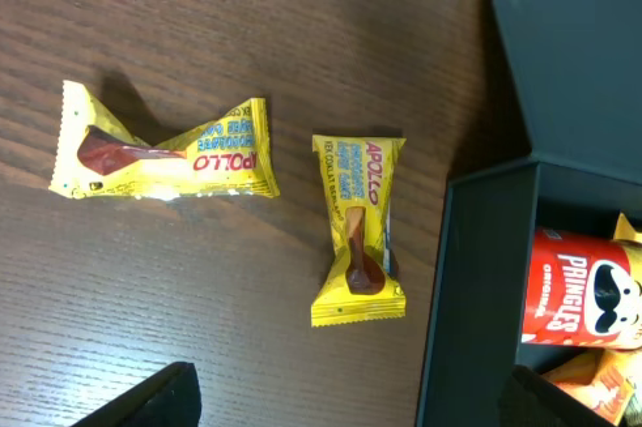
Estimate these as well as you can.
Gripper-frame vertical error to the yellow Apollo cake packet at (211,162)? Up: 13 mm
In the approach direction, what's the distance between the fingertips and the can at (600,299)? Approx. 106 mm
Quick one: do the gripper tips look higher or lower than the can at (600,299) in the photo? Lower
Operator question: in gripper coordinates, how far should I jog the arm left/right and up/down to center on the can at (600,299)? Right: 128 mm, then down: 50 mm
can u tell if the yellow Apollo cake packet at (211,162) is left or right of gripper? Left
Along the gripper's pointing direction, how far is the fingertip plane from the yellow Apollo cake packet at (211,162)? Approx. 131 mm
